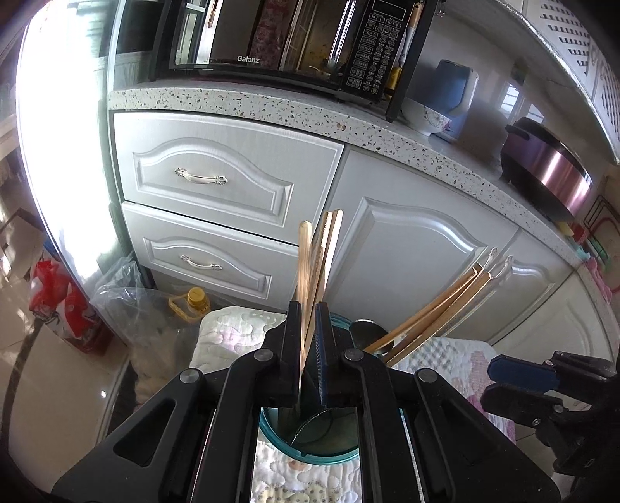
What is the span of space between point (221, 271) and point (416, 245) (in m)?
0.44

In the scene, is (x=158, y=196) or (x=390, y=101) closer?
(x=390, y=101)

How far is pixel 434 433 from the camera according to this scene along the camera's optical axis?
0.137 feet

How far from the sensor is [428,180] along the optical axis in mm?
355

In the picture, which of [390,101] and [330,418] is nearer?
[330,418]

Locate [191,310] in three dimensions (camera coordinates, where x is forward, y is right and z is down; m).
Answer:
(0.484, -0.259, 0.130)

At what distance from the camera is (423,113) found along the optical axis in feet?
1.25

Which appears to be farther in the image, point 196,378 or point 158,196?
point 158,196

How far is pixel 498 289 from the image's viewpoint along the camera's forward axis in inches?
20.40

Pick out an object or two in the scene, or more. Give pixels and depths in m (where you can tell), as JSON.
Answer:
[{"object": "black microwave", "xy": [294, 39]}, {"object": "speckled countertop", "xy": [271, 110], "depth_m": 0.302}]

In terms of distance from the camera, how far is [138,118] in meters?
0.31

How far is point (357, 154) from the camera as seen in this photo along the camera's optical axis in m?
0.35

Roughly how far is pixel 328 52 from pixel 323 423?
1.678ft

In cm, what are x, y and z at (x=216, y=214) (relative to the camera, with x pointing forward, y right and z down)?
(44.5, -17.8, -7.5)

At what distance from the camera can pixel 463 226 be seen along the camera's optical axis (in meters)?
0.41

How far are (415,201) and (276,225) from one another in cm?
26.3

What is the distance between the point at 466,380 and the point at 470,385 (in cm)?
1.4

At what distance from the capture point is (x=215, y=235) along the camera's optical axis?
1.525 ft
